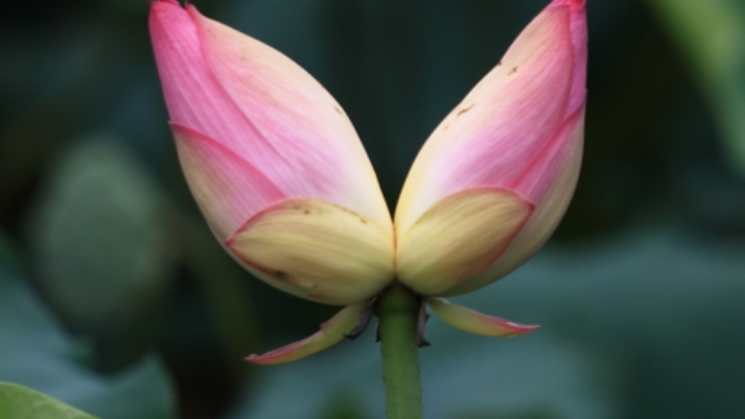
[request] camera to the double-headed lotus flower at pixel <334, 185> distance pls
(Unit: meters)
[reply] 0.974m
